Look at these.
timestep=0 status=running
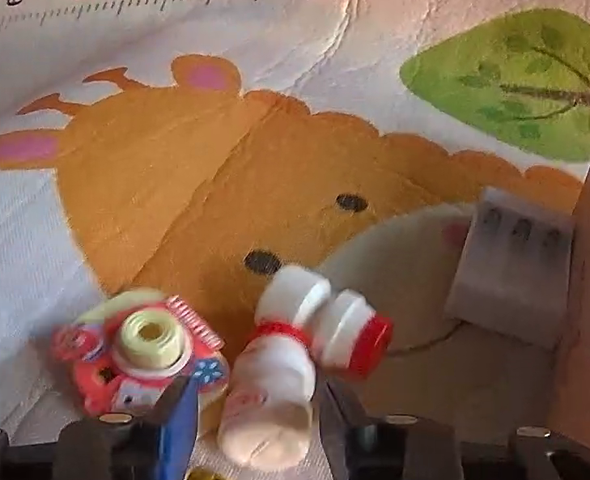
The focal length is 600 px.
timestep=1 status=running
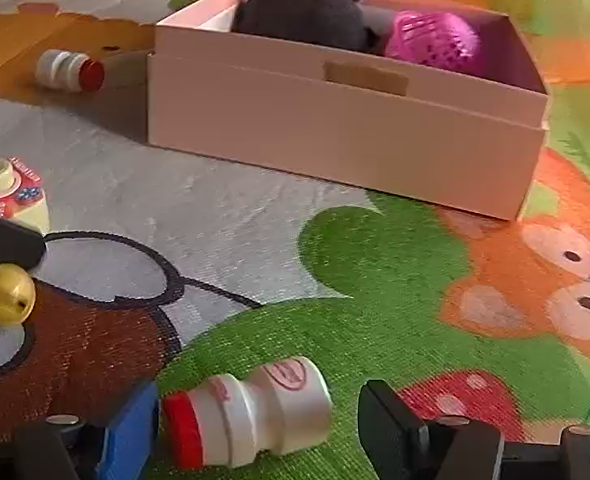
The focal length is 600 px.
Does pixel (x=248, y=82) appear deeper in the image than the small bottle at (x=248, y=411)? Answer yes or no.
yes
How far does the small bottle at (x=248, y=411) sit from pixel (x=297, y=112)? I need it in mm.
178
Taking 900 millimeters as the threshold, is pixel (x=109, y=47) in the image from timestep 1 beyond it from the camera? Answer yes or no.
no
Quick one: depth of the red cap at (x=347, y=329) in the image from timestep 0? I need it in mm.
186
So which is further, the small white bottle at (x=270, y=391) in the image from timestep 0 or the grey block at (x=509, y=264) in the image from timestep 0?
grey block
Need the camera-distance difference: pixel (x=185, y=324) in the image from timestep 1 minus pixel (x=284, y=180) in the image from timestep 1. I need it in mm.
-87
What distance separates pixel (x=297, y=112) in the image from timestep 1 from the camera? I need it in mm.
277
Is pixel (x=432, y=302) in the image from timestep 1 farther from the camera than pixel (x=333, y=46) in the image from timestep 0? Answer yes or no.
no
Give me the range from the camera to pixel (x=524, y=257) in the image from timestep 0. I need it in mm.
233
